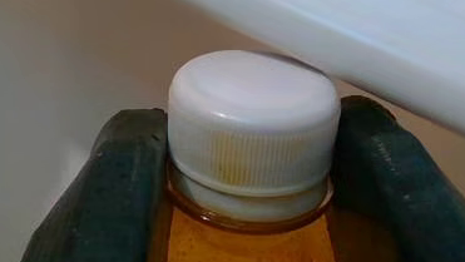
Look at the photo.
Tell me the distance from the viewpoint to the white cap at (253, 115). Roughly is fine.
7 centimeters
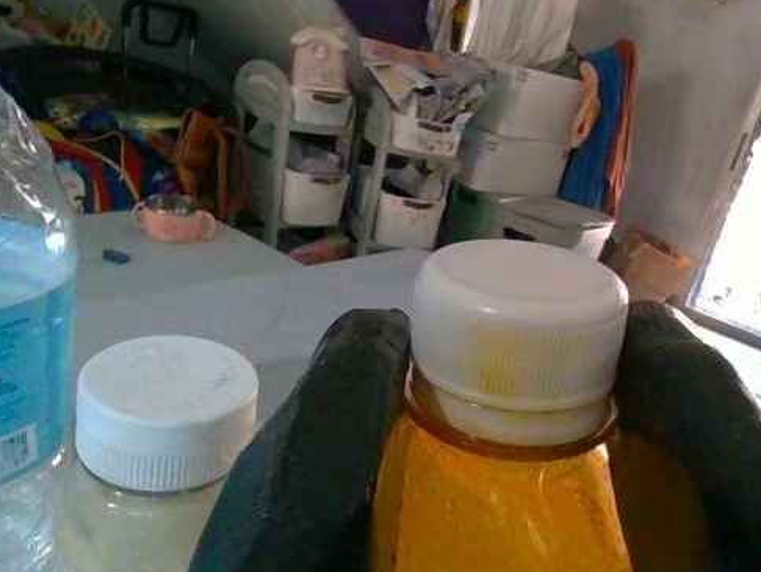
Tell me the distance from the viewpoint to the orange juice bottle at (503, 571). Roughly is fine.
9 centimeters
